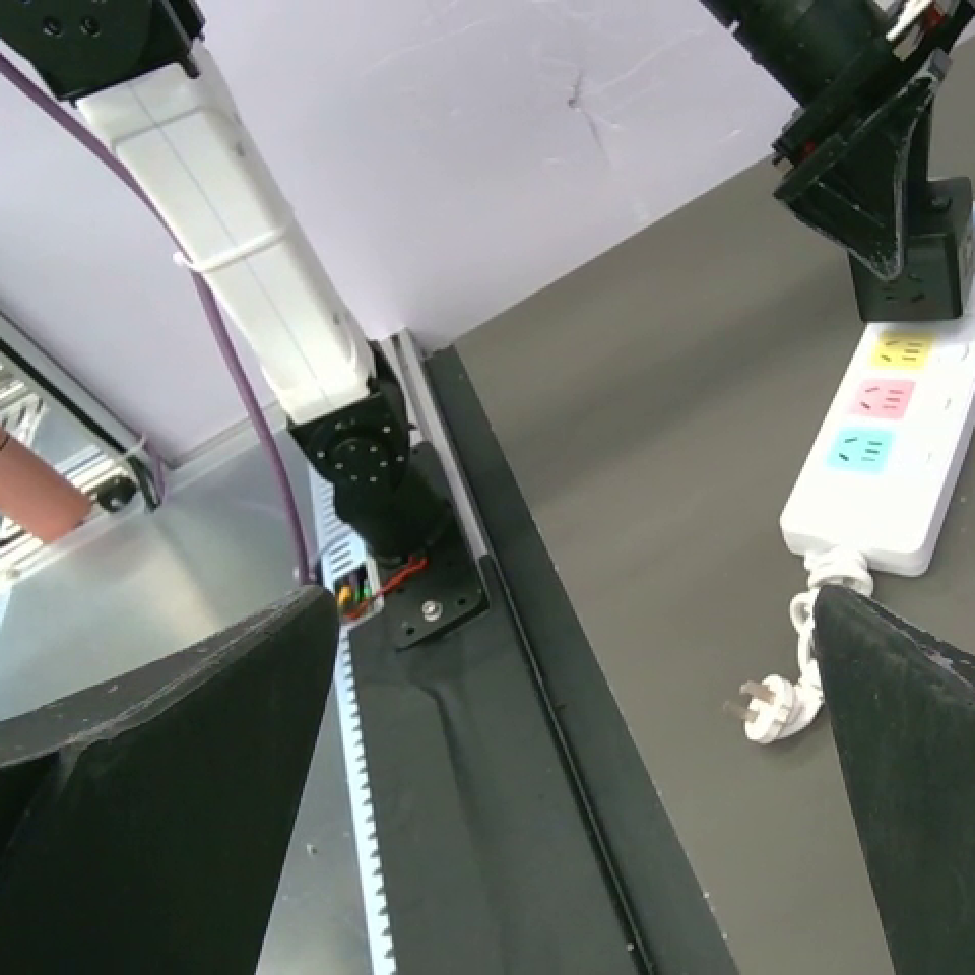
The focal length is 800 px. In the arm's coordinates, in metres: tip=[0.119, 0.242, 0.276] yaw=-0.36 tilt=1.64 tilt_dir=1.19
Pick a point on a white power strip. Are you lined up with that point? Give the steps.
White power strip: pixel (872, 492)
Going straight down, the gripper lands at: (817, 962)
Gap right in the picture ≈ 0.077 m
Gap up in the picture ≈ 0.214 m
Picture right, in the arm's axes = (cos(yaw), sin(yaw)) = (cos(-0.36), sin(-0.36)) = (0.936, -0.352)
Picture up, in the arm's axes = (-sin(yaw), cos(yaw)) = (0.352, 0.936)
Move = gap right · picture right + gap up · picture up = 0.077 · (0.936, -0.352) + 0.214 · (0.352, 0.936) = (0.147, 0.173) m
Goal = tip + move = (0.119, 0.242) + (0.147, 0.173) = (0.266, 0.415) m
Length of the move = √(0.147² + 0.173²) = 0.227 m
Lined up (within 0.02 m)? 0.227 ≥ 0.02, so no
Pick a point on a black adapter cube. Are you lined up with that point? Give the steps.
Black adapter cube: pixel (931, 289)
Going straight down, the gripper lands at: (817, 962)
Gap right in the picture ≈ 0.139 m
Gap up in the picture ≈ 0.312 m
Picture right, in the arm's axes = (cos(yaw), sin(yaw)) = (cos(-0.36), sin(-0.36)) = (0.936, -0.352)
Picture up, in the arm's axes = (-sin(yaw), cos(yaw)) = (0.352, 0.936)
Move = gap right · picture right + gap up · picture up = 0.139 · (0.936, -0.352) + 0.312 · (0.352, 0.936) = (0.240, 0.243) m
Goal = tip + move = (0.119, 0.242) + (0.240, 0.243) = (0.359, 0.485) m
Length of the move = √(0.240² + 0.243²) = 0.342 m
Lined up (within 0.02 m)? 0.342 ≥ 0.02, so no
